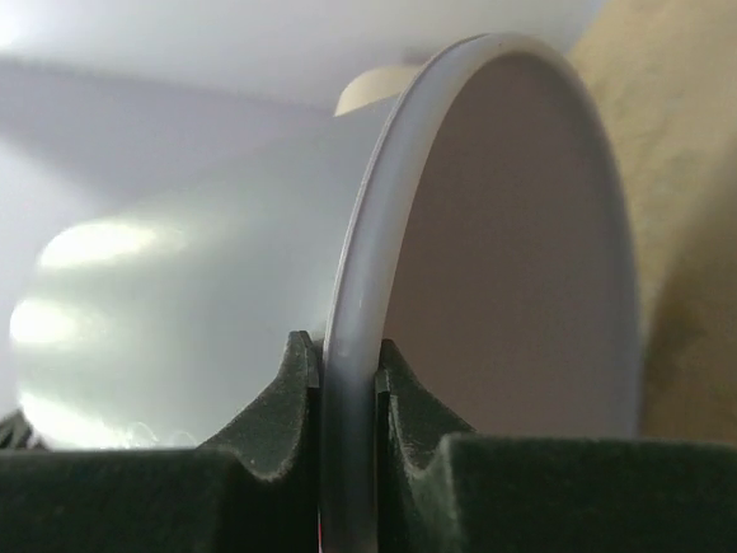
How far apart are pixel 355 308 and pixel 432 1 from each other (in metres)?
0.536

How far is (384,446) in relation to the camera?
74 mm

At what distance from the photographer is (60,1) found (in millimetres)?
674

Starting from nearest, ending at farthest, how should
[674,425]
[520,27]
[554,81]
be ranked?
[554,81], [674,425], [520,27]

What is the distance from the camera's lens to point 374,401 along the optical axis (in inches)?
4.17

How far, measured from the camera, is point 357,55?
26.97 inches

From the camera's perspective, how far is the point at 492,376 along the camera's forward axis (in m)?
0.208

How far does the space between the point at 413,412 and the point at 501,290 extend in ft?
0.417

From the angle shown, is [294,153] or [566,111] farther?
[566,111]

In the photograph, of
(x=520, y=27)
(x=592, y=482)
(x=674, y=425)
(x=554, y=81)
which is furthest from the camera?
(x=520, y=27)

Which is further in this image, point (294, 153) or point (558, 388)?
point (558, 388)

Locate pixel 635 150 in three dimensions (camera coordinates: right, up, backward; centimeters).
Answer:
(15.4, 7.2, -31.9)

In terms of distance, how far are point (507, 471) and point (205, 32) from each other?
2.495 feet

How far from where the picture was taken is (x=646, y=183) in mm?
300

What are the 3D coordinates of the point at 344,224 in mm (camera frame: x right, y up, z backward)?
(-6, 13, -134)

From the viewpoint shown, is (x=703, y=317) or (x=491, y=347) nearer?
(x=491, y=347)

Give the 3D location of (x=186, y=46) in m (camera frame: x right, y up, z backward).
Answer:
(-0.245, 0.309, -0.735)

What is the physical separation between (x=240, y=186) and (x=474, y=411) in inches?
4.52

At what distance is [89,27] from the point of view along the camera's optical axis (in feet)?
2.377

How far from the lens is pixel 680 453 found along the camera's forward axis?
3.4cm

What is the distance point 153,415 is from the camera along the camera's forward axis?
160 millimetres

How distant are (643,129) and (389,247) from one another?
25.9 cm

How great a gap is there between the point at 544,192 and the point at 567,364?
7.4cm
